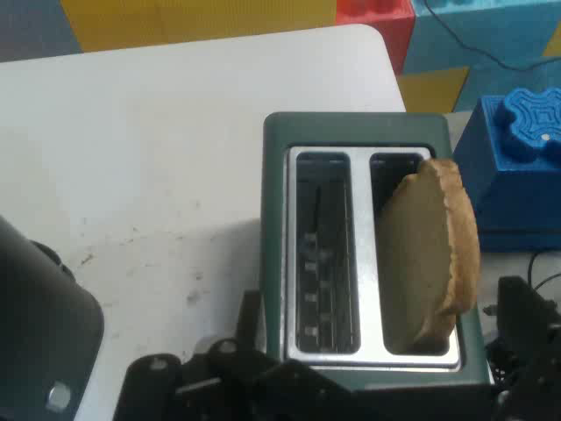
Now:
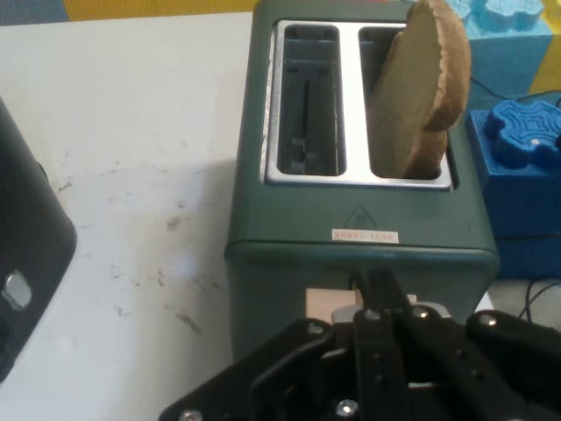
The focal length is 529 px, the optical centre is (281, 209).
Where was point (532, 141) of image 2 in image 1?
[542, 137]
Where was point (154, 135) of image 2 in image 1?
[168, 195]
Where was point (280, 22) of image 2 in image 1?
[293, 149]
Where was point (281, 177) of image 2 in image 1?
[300, 357]
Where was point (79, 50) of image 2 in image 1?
[85, 91]
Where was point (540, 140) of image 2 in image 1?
[550, 135]
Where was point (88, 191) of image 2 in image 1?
[110, 263]
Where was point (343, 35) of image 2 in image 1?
[354, 164]
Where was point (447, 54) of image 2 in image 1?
[457, 258]
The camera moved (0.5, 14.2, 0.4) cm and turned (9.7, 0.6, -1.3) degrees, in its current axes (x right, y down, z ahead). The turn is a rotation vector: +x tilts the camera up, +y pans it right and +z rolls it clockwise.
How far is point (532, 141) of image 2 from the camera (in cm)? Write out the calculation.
Same point in image 1: (542, 137)
Lens distortion: small
With the camera's turn undone = (542, 137) rotated by (-9.7, -0.6, 1.3) degrees = (534, 233)
Parallax in y = 233 - 141 = 92 px
Pixels from centre = 233 - 209 = 24 px
Depth = (focal length * move down - pixels from centre * move ahead) / parallax = (529 * 14.2 - 24 * 0.4) / 92 = (7511.8 - 9.6) / 92 = 7502.2 / 92 = 81.5 cm
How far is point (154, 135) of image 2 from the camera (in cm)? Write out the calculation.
Same point in image 1: (168, 195)
Lens distortion: small
With the camera's turn undone = (168, 195) rotated by (-9.7, -0.6, 1.3) degrees = (160, 282)
Parallax in y = 282 - 135 = 147 px
Pixels from centre = 282 - 209 = 73 px
Depth = (focal length * move down - pixels from centre * move ahead) / parallax = (529 * 14.2 - 73 * 0.4) / 147 = (7511.8 - 29.2) / 147 = 7482.6 / 147 = 50.9 cm
